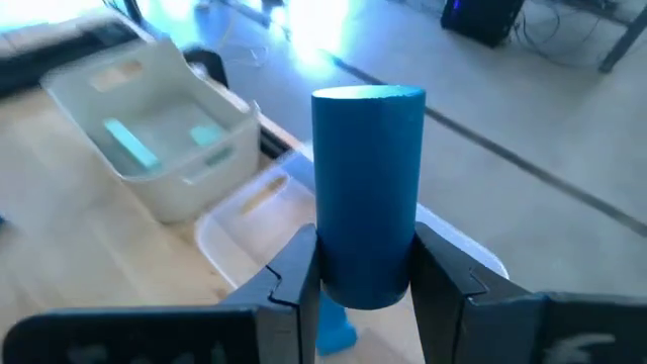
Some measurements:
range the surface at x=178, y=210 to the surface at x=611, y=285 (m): 1.601
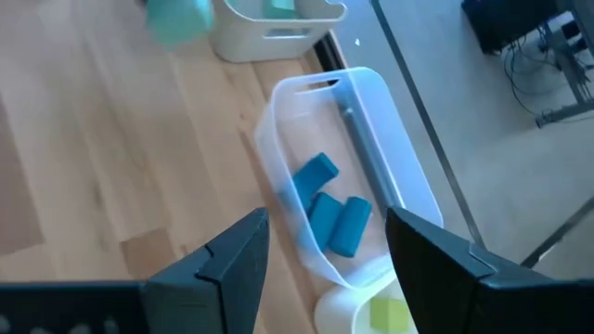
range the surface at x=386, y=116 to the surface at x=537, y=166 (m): 2.594
